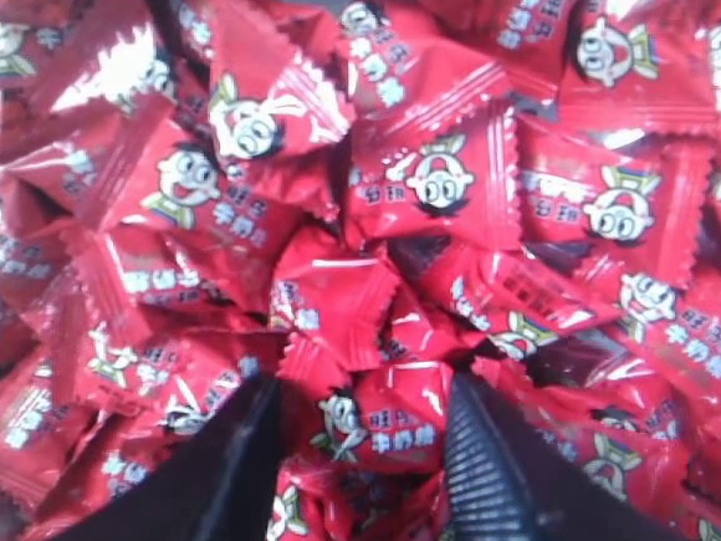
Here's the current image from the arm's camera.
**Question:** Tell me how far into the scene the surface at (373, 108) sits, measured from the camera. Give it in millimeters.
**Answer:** around 114 mm

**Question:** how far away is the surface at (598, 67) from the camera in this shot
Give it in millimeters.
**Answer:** around 115 mm

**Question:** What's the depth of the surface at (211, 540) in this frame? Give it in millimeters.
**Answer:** around 72 mm

